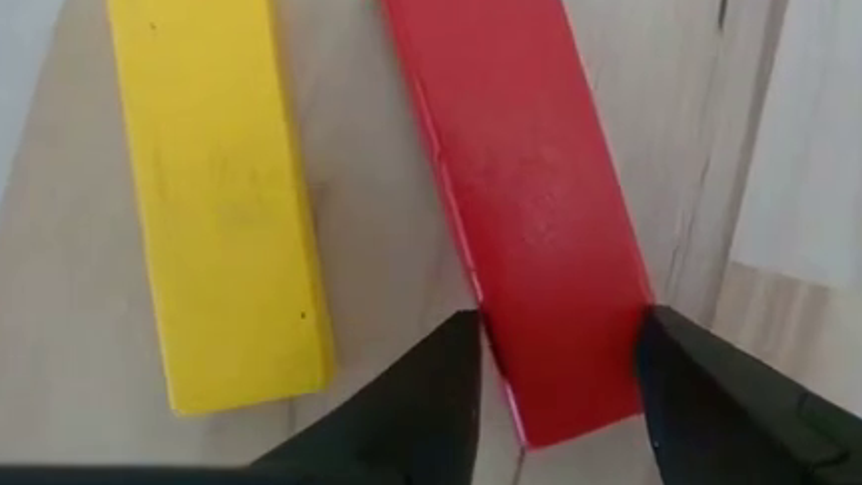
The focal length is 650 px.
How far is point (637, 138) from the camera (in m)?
0.108
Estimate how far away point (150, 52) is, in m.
0.090
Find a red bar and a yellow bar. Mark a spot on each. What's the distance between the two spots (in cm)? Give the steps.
Red bar: pixel (523, 166), depth ~ 9.5 cm
Yellow bar: pixel (216, 166), depth ~ 9.0 cm
Offset in the image plane ~ 4.3 cm
Depth offset = 9.5 - 9.0 = 0.5 cm
Distance = sqrt(offset in the image plane**2 + depth offset**2) = sqrt(4.3**2 + 0.5**2) = 4.3 cm
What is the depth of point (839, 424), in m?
0.067
